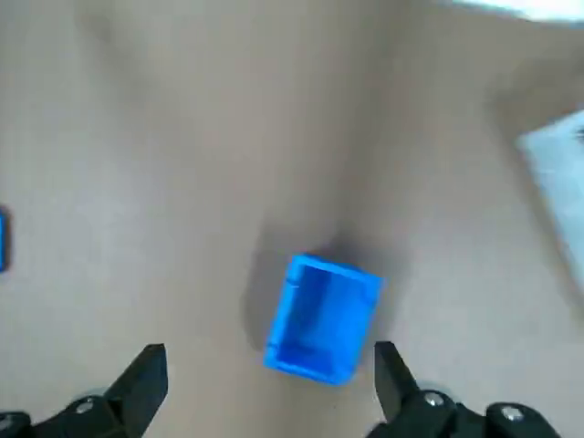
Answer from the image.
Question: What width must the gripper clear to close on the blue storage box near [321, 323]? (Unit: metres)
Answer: The blue storage box near [321, 323]: about 0.116 metres.

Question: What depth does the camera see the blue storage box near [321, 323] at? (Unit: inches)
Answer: It's 20.7 inches away.

